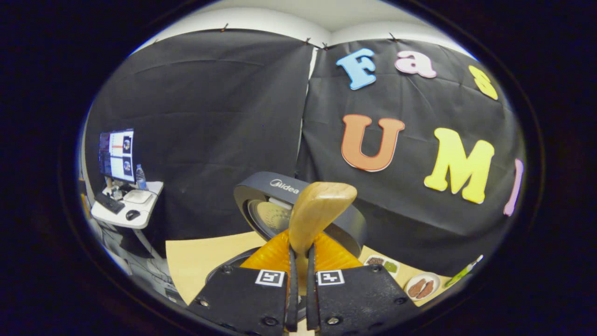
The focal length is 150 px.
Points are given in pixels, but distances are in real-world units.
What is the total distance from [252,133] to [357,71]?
2.717ft

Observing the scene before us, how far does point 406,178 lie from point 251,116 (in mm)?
1032

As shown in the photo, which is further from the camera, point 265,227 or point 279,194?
point 265,227

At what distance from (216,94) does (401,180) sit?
1179mm

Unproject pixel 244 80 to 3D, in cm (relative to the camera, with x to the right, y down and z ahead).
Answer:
(-37.9, -71.6, 82.4)

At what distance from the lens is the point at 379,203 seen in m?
0.60

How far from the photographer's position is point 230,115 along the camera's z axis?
0.88m

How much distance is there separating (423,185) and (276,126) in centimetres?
87.7

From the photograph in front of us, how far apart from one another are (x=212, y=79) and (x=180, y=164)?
68.2 centimetres

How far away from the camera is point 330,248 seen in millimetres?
102

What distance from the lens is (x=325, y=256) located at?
91mm

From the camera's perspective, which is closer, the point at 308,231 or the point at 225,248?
the point at 308,231

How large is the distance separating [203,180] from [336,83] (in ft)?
3.61

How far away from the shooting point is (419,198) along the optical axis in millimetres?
475

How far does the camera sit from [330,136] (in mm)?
743

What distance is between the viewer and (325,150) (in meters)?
0.77

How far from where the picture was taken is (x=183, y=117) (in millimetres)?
684

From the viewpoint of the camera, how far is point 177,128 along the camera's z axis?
2.253 ft

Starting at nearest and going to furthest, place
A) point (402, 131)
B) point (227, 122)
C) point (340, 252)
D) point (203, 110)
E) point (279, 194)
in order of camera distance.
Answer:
point (340, 252)
point (279, 194)
point (402, 131)
point (203, 110)
point (227, 122)

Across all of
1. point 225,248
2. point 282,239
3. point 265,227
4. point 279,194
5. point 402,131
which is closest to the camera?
point 282,239

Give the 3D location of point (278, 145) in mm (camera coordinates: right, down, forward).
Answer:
(-128, -180, 920)

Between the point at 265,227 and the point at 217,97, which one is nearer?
the point at 265,227

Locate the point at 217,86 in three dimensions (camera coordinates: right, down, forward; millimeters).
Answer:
(-537, -635, 735)
